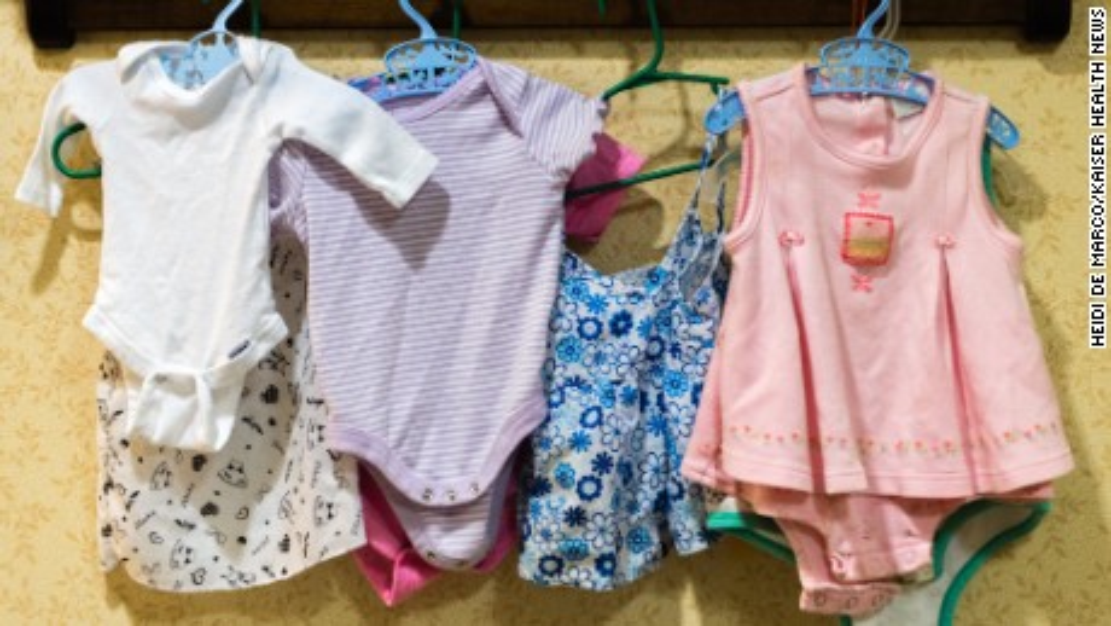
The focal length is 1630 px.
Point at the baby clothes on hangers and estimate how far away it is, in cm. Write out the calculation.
Pixel: (873, 332)
Opposite edges: (858, 100), (868, 607)
Span in pixels = sqrt((868 - 858)^2 + (607 - 100)^2) = 507 px
Real span ≈ 41.6 cm
Distance from the camera = focal length * real span / span in pixels = 1630 * 41.6 / 507 = 133.7 cm
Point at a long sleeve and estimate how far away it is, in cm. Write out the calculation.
Pixel: (346, 129)
Opposite edges: (269, 76), (423, 182)
Span in pixels = sqrt((423 - 269)^2 + (182 - 76)^2) = 187 px
Real span ≈ 15.4 cm
Distance from the camera = focal length * real span / span in pixels = 1630 * 15.4 / 187 = 134.2 cm
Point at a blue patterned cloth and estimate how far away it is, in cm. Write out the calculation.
Pixel: (621, 416)
Opposite edges: (583, 586), (694, 204)
Span in pixels = sqrt((694 - 583)^2 + (586 - 204)^2) = 398 px
Real span ≈ 33.3 cm
Distance from the camera = focal length * real span / span in pixels = 1630 * 33.3 / 398 = 136.4 cm
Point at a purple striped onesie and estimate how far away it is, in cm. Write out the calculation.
Pixel: (440, 298)
Opposite edges: (411, 540), (484, 61)
Span in pixels = sqrt((484 - 411)^2 + (540 - 61)^2) = 485 px
Real span ≈ 40.3 cm
Distance from the camera = focal length * real span / span in pixels = 1630 * 40.3 / 485 = 135.4 cm
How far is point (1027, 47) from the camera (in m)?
1.471
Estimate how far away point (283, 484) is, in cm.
140.8
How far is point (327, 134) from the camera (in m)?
1.334
